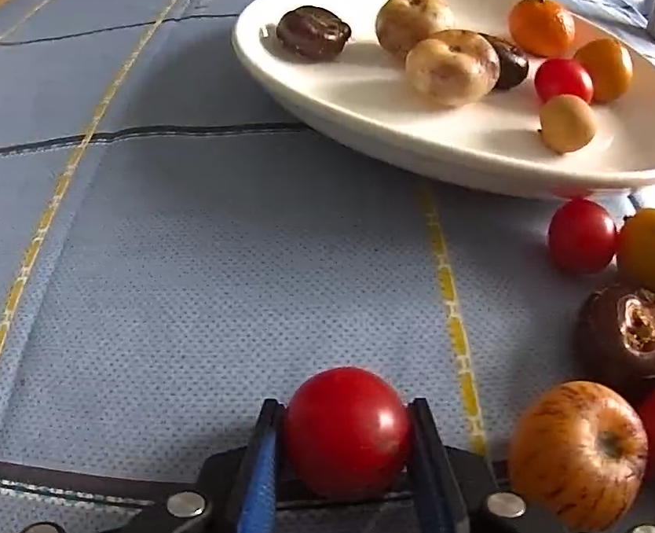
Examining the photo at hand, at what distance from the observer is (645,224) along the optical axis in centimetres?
14.5

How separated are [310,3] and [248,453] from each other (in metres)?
0.28

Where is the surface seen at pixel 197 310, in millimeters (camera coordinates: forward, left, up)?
(152, 42, -14)

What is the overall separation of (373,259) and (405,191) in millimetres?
40

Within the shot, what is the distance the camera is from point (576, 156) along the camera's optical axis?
20.4 centimetres

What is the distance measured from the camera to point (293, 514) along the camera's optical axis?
11.1cm

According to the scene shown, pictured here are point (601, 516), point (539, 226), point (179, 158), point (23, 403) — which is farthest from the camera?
point (179, 158)

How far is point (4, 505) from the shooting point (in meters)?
0.10

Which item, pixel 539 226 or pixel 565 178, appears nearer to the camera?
pixel 565 178

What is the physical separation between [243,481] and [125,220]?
0.426ft

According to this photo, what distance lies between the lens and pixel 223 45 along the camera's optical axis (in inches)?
11.29

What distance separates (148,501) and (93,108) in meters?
0.21

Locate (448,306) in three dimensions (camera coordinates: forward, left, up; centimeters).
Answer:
(15.7, -4.0, -1.3)

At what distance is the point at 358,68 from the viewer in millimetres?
248

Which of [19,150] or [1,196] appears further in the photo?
[19,150]

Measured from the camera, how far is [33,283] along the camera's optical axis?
0.516ft

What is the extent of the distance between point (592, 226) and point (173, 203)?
0.16m

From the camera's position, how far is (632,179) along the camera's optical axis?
0.486 feet

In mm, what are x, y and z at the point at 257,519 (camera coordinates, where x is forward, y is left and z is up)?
(79, 13, -46)

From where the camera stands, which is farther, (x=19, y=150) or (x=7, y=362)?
(x=19, y=150)

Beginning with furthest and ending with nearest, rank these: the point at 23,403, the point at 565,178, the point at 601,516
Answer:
the point at 565,178, the point at 23,403, the point at 601,516

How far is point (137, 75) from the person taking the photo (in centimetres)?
26.1

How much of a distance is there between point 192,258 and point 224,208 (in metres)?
0.03
